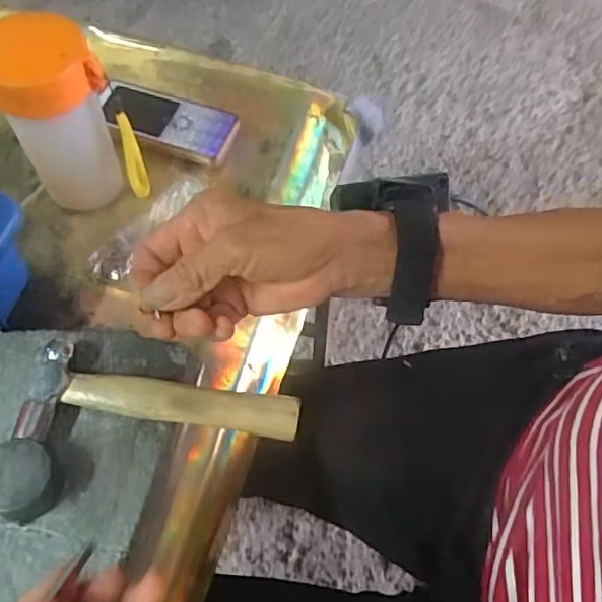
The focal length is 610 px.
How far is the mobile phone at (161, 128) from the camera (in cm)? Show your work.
Opposite edges: (100, 100), (234, 138)
True size across the line of sight ≈ 12.0 cm
Size in the image = √((234 − 100)² + (138 − 100)²) = 139 px
Depth = focal length × true size ÷ size in the image = 610 × 12.0 ÷ 139 = 52.7 cm
